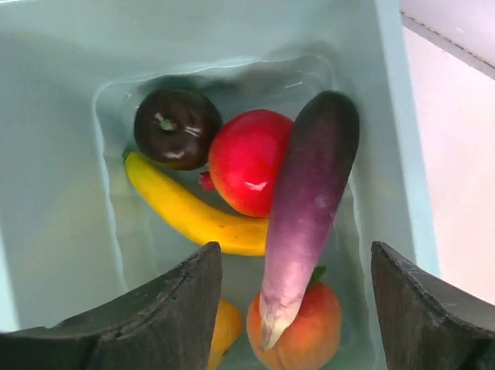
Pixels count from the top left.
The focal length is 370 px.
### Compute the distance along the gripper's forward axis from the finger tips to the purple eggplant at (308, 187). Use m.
0.067

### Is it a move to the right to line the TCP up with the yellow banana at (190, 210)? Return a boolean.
False

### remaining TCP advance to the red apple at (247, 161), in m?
0.100

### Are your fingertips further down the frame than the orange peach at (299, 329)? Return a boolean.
False

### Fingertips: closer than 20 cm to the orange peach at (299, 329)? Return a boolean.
True

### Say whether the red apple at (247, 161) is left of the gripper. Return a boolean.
True

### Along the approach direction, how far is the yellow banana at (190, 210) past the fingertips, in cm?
9.6

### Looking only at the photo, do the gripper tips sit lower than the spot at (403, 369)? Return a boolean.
False

